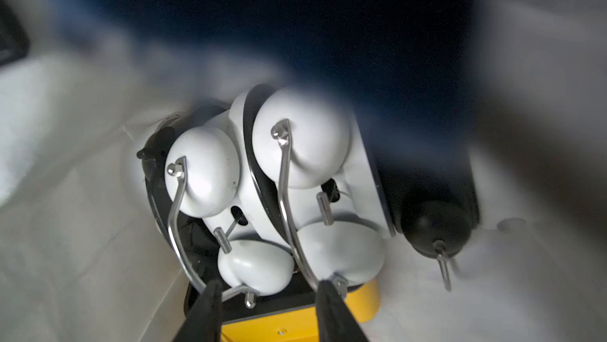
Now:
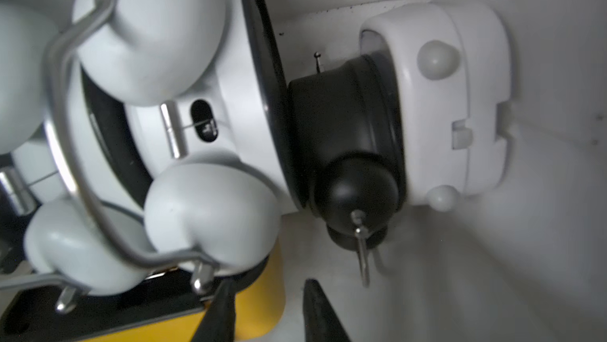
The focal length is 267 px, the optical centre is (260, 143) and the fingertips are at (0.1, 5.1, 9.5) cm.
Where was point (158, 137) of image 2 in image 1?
[301, 204]
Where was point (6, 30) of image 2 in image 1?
[212, 151]
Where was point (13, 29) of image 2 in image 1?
[216, 150]
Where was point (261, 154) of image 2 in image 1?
[372, 212]
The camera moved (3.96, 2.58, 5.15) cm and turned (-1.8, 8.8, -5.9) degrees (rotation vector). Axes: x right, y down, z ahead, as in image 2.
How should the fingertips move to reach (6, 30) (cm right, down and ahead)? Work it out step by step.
Match in image 1: (212, 151)
Lens distortion: small
With the camera's turn undone = (212, 151) rotated by (1.8, -8.8, 5.9) degrees = (168, 135)
Shift in x = 168 - 6 = 162 px
Pixels from centre = 168 - 260 = -92 px
Depth = (focal length * move right - pixels from centre * move ahead) / shift = (267 * 3.96 - (-92) * 5.15) / 162 = (1057.32 - (-473.8)) / 162 = 1531.12 / 162 = 9.5 cm
Right of the camera: about -9.2 cm
Down from the camera: about -3.7 cm
From the fingertips = (right, down, depth) - fingertips = (-9.2, -3.7, 9.5) - (0.1, 5.1, 9.5) = (-9.3, -8.8, 0.0) cm
If I closed now, would that point be between the fingertips? no
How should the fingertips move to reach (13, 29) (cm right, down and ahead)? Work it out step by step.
Match in image 1: (216, 150)
Lens distortion: small
With the camera's turn undone = (216, 150) rotated by (1.8, -8.8, 5.9) degrees = (172, 135)
Shift in x = 172 - 13 = 159 px
Pixels from centre = 172 - 260 = -88 px
Depth = (focal length * move right - pixels from centre * move ahead) / shift = (267 * 3.96 - (-88) * 5.15) / 159 = (1057.32 - (-453.2)) / 159 = 1510.52 / 159 = 9.5 cm
Right of the camera: about -8.9 cm
Down from the camera: about -3.8 cm
From the fingertips = (right, down, depth) - fingertips = (-8.9, -3.8, 9.5) - (0.1, 5.1, 9.5) = (-9.0, -8.9, 0.0) cm
If I closed now, would that point be between the fingertips? no
